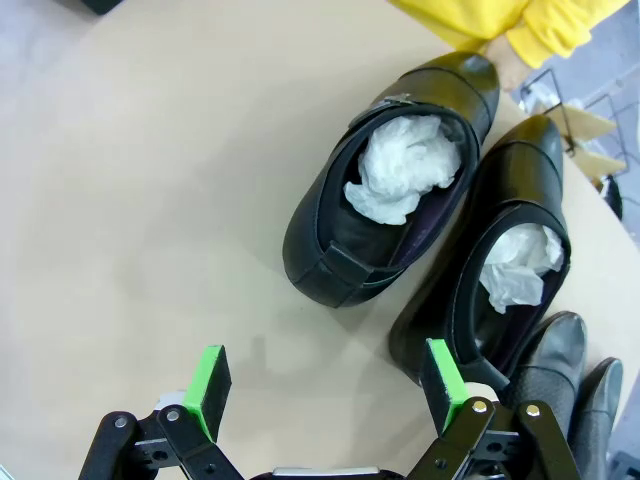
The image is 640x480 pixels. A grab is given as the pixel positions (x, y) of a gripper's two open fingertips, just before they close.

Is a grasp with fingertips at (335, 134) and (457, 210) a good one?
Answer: Yes

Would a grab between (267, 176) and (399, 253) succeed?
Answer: No

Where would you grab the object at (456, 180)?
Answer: [[365, 106], [473, 185]]

